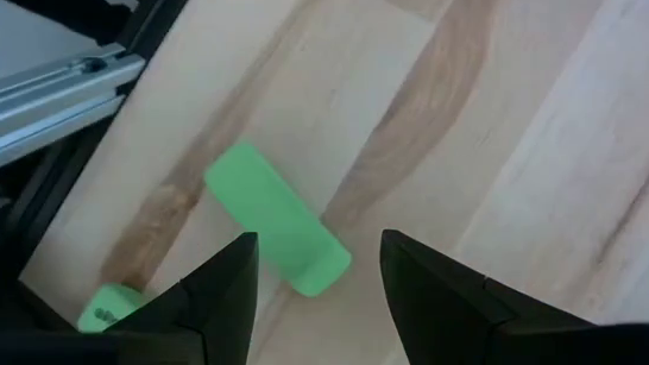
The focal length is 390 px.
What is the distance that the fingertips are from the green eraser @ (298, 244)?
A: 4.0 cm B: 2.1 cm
B: 2.1 cm

